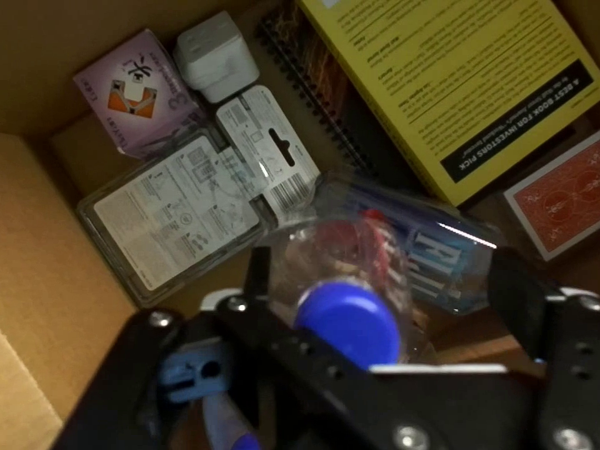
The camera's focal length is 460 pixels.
Question: How far away from the viewer does the surface at (472, 266) sit? Use cm.
Answer: 29.4 centimetres

Question: How far are the yellow book at pixel (454, 80) and the surface at (268, 385) from each other? Use cm.
Answer: 29.5 centimetres

Question: In this picture, how far from the camera is the purple carton at pixel (137, 94)? Use cm.
Answer: 31.1 centimetres

Question: Where along the depth axis is the white adapter at pixel (217, 56), counting from the camera? Use cm.
Answer: 31.3 centimetres

